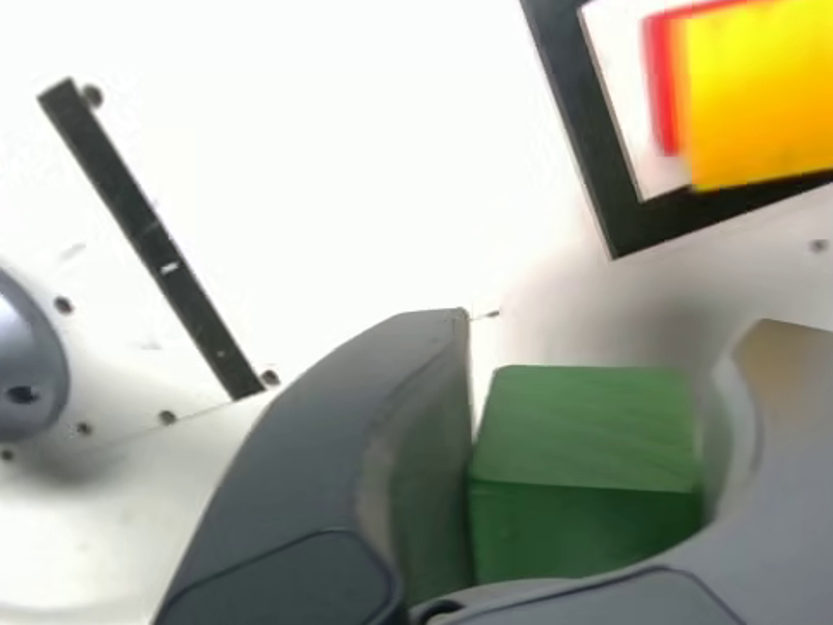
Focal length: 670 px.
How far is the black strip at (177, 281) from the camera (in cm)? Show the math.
Real size ≈ 14.9 cm
Endpoints: (53, 88), (250, 395)
Size in the image = √((250 − 53)² + (395 − 88)²) = 365 px
Distance = focal length × real size ÷ size in the image = 670 × 14.9 ÷ 365 = 27.4 cm
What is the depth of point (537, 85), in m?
0.238
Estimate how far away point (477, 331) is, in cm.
28.6
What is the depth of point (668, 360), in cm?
27.8
